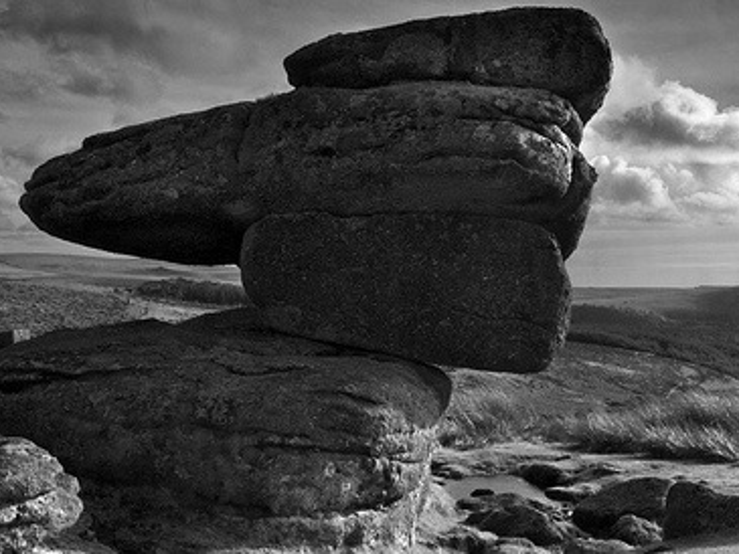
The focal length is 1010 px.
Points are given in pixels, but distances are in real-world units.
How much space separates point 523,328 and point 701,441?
31.4ft

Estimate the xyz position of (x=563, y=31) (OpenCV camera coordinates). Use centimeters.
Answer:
(238, -302, 1223)

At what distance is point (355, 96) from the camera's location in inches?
487

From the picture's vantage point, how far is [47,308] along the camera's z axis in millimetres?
47159

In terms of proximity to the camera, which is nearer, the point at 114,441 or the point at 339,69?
the point at 114,441

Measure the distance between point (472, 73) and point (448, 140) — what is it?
1.29 m

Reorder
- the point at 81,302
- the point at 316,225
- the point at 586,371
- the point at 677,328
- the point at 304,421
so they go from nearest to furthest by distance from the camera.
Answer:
the point at 304,421, the point at 316,225, the point at 586,371, the point at 81,302, the point at 677,328

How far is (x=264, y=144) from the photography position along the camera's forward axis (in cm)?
1266

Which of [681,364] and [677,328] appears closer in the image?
[681,364]

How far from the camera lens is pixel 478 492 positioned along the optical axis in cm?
1650

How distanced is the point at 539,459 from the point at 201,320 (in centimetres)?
927

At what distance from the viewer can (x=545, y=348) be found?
475 inches

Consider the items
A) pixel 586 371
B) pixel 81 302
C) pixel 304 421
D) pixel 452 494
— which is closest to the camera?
pixel 304 421

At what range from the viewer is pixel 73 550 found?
8510 millimetres

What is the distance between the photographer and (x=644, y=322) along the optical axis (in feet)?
219

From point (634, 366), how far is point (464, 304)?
1481 inches

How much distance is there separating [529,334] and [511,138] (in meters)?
2.36

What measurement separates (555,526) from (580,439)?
9404 mm

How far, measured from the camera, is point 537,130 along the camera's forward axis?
463 inches

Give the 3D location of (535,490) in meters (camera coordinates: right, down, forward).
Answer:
(2.93, 3.78, 17.65)

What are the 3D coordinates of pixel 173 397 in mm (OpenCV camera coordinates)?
(-1989, 1227, 10504)

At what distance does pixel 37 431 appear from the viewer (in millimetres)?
10791

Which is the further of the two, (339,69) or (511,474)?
(511,474)
